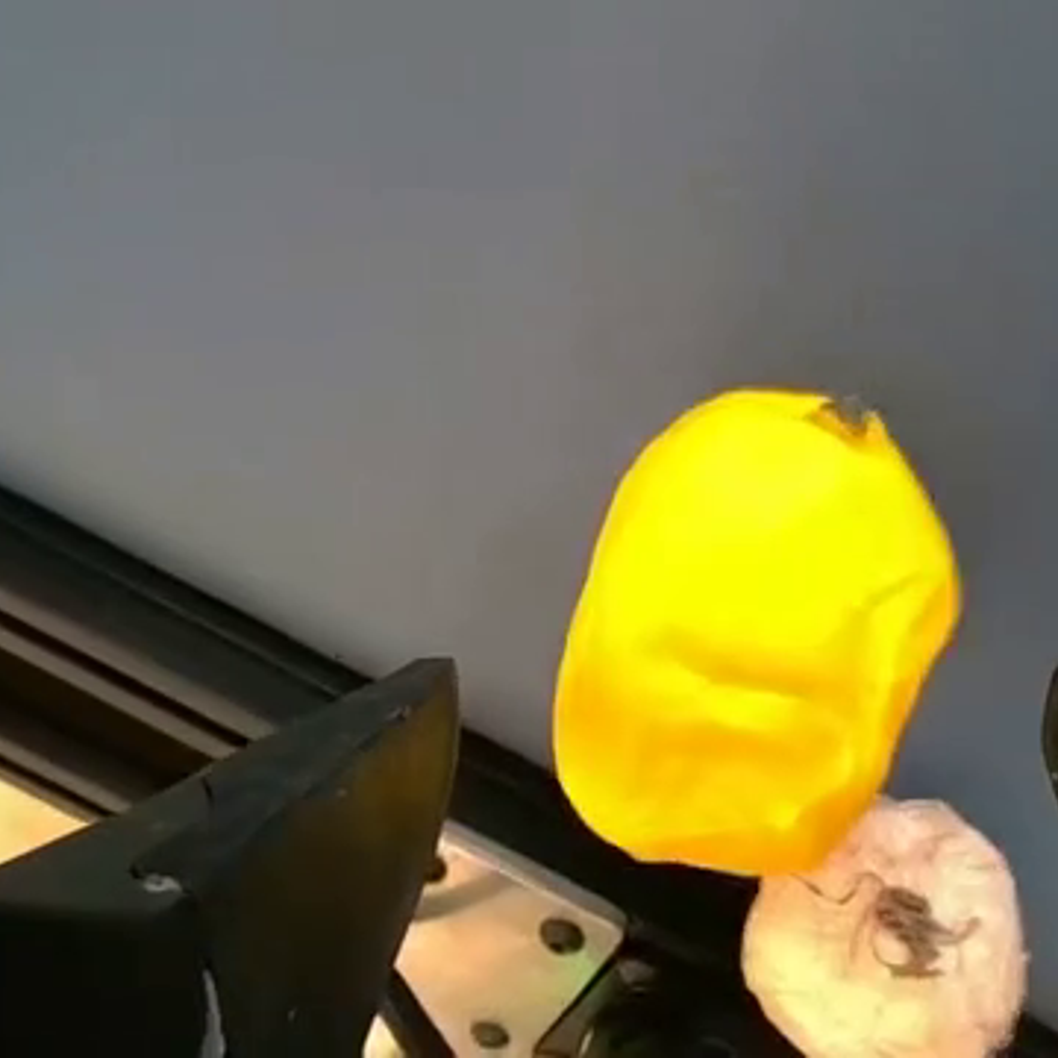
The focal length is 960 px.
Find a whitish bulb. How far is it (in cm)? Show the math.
Location: (883, 938)
Opposite edges: (747, 928), (1021, 928)
Span in pixels = 1021 - 747 = 274 px
Actual span ~ 4.1 cm
Distance from the camera = focal length * actual span / span in pixels = 960 * 4.1 / 274 = 14.4 cm
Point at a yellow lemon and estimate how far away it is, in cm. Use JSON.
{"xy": [765, 615], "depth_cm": 11.1}
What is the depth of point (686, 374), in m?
0.137
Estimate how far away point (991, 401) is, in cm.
12.7
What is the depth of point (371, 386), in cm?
15.4
